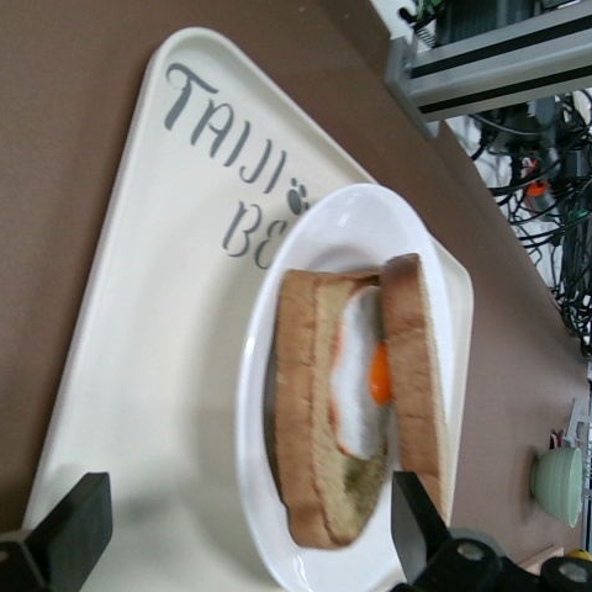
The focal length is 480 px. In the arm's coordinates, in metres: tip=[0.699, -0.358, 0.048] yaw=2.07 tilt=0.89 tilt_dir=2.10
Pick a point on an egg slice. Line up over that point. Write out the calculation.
Egg slice: at (359, 403)
Spot straight below the gripper: (168, 450)
Gap right in the image ~ 0.083 m
Gap up in the image ~ 0.007 m
Image right, in the arm's axes = (cos(yaw), sin(yaw)) = (cos(2.07), sin(2.07)) = (-0.479, 0.878)
Image up, in the arm's axes = (-sin(yaw), cos(yaw)) = (-0.878, -0.479)
Move = gap right * image right + gap up * image up = 0.083 * (-0.479, 0.878) + 0.007 * (-0.878, -0.479) = (-0.046, 0.070) m
Target = tip + move = (0.699, -0.358) + (-0.046, 0.070) = (0.653, -0.288) m
Length of the move = sqrt((-0.046)**2 + 0.070**2) = 0.084 m
Lined up before moving (within 0.02 m)? 0.084 >= 0.02, so no
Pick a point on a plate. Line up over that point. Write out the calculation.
Plate: at (361, 225)
Spot straight below the gripper: (168, 450)
Gap right in the image ~ 0.122 m
Gap up in the image ~ 0.097 m
Image right, in the arm's axes = (cos(yaw), sin(yaw)) = (cos(2.07), sin(2.07)) = (-0.479, 0.878)
Image up, in the arm's axes = (-sin(yaw), cos(yaw)) = (-0.878, -0.479)
Move = gap right * image right + gap up * image up = 0.122 * (-0.479, 0.878) + 0.097 * (-0.878, -0.479) = (-0.144, 0.061) m
Target = tip + move = (0.699, -0.358) + (-0.144, 0.061) = (0.555, -0.297) m
Length of the move = sqrt((-0.144)**2 + 0.061**2) = 0.156 m
Lined up before moving (within 0.02 m)? 0.156 >= 0.02, so no
